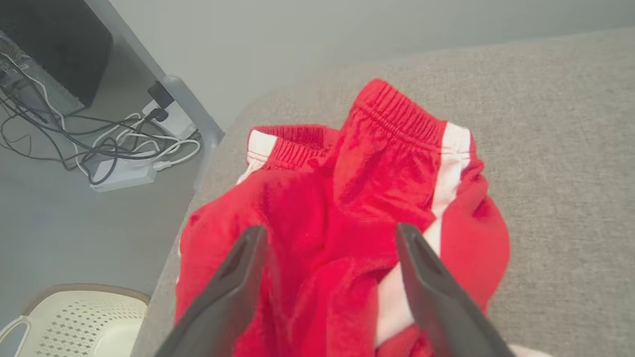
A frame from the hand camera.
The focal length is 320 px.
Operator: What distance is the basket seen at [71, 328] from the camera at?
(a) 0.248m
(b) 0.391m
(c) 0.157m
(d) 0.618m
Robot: (d) 0.618m
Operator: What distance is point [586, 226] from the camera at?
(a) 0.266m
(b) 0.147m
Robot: (b) 0.147m
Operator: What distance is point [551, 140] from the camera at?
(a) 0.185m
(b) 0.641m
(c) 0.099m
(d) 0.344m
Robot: (a) 0.185m
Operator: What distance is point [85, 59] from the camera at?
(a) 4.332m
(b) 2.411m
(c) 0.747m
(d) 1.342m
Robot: (d) 1.342m
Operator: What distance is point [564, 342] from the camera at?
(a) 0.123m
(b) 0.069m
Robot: (a) 0.123m
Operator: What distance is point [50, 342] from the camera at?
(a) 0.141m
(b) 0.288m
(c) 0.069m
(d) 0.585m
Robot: (d) 0.585m
